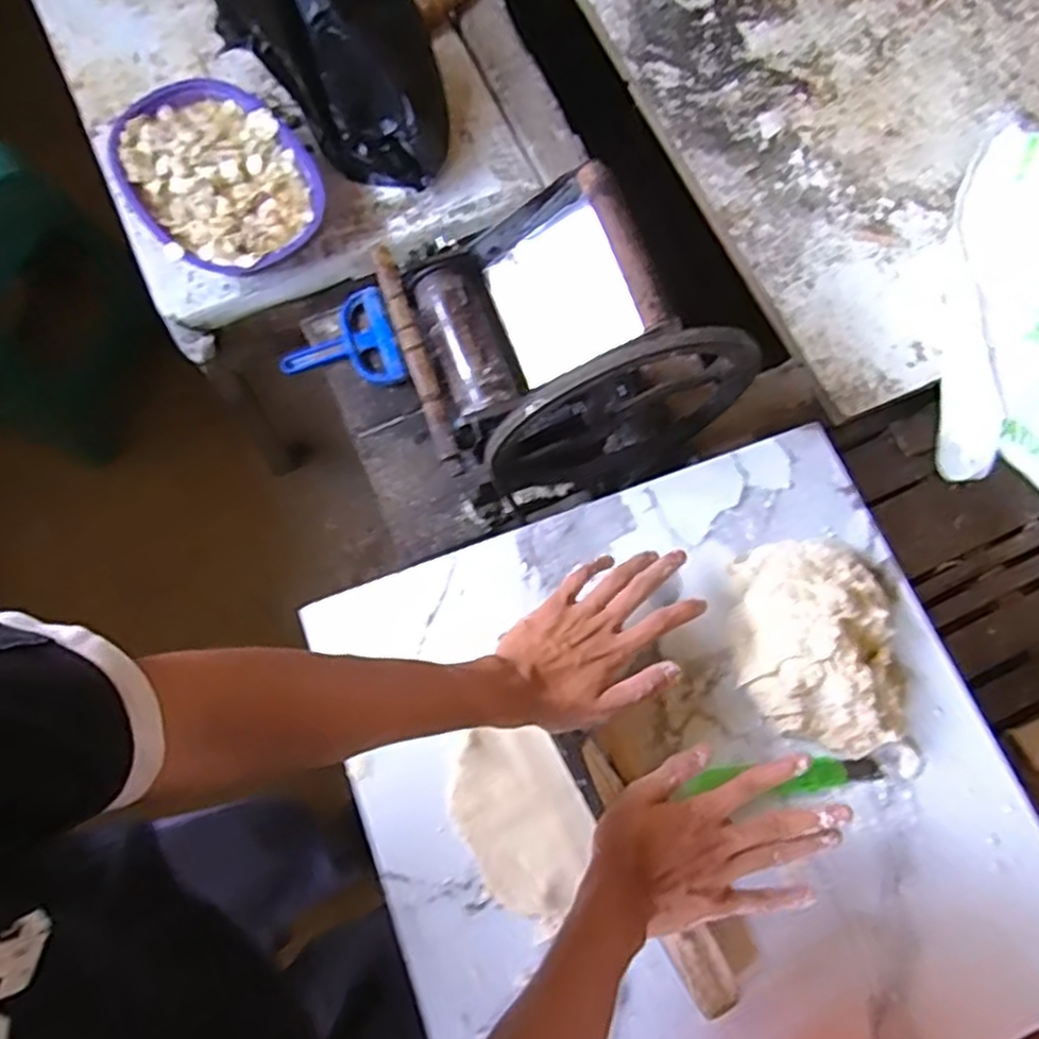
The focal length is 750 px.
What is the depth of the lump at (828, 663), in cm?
61.1
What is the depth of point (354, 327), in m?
0.935
